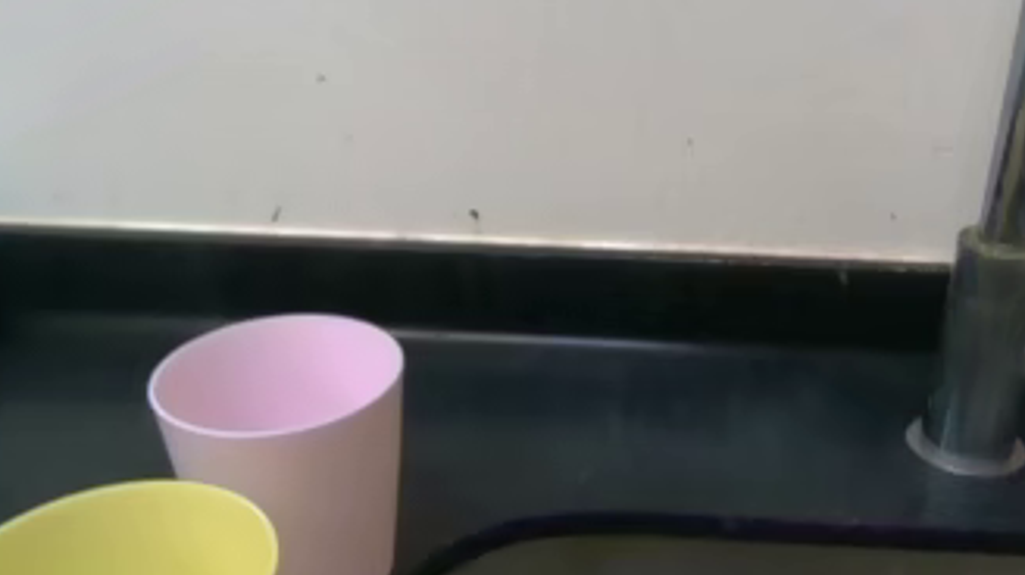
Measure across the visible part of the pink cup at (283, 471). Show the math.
Physical size ~ 6.7 cm
Endpoints: (176, 471), (398, 471)
Size in the image = 398 - 176 = 222 px
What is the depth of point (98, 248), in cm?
51.9
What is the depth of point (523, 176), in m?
0.50
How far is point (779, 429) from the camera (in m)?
0.45
